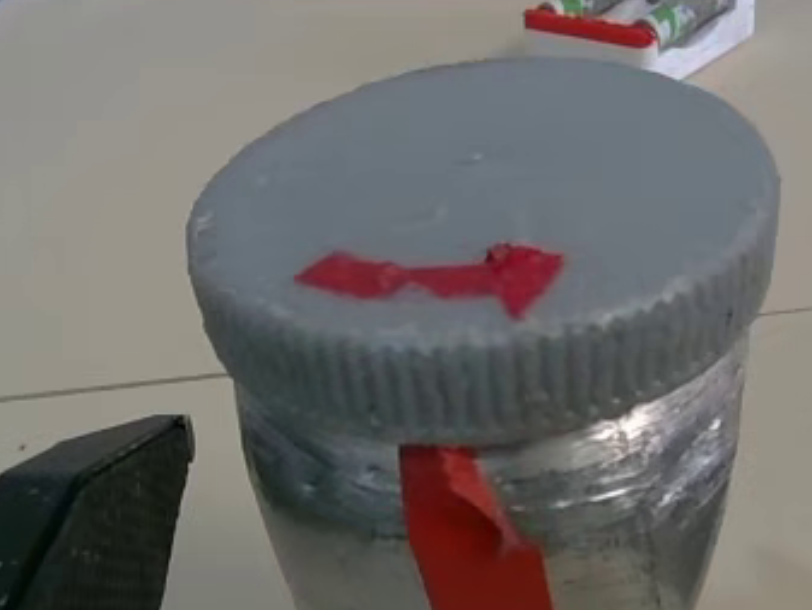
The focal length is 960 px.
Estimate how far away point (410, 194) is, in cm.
7.9
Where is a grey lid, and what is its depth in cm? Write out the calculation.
Position in the image: (618, 167)
Opposite edges: (189, 253), (772, 253)
Apparent size = 772 − 189 = 583 px
Real size ≈ 4.7 cm
Depth = focal length × real size / apparent size = 960 × 4.7 / 583 = 7.7 cm
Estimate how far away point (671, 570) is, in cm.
8.6
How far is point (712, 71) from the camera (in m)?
0.35
